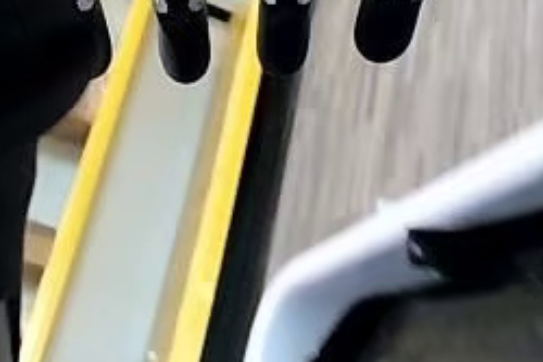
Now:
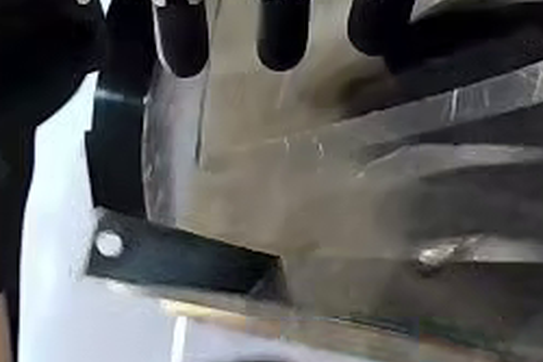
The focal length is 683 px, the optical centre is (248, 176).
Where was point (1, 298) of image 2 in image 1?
on the gripper
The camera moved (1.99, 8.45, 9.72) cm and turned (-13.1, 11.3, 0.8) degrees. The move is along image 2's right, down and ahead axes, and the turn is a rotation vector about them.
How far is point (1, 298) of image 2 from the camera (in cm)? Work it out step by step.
Match in image 1: it moves with the camera, so can't triangulate
Estimated depth ≈ 7.8 cm
